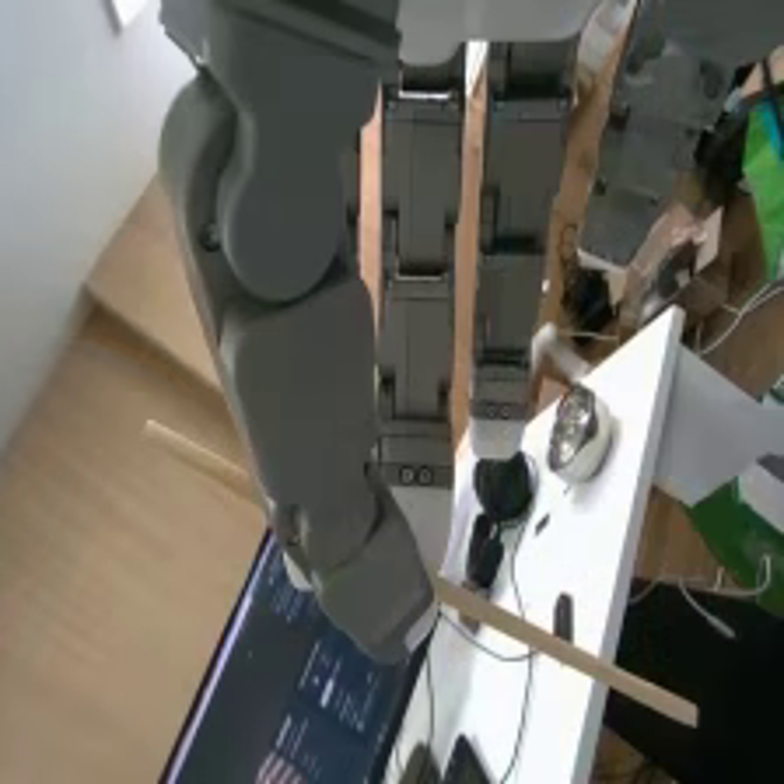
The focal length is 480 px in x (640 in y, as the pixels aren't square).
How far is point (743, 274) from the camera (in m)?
1.877
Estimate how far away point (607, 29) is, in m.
2.451
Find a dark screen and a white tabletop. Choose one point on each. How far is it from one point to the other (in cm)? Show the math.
Dark screen: at (302, 673), depth ≈ 80.9 cm
White tabletop: at (614, 411), depth ≈ 70.3 cm
Gap across the image ≈ 58.7 cm
Depth gap = 80.9 - 70.3 = 10.6 cm
Straight-line distance = √(gap across the image² + depth gap²) = √(58.7² + 10.6²) = 59.6 cm
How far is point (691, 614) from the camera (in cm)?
75.9
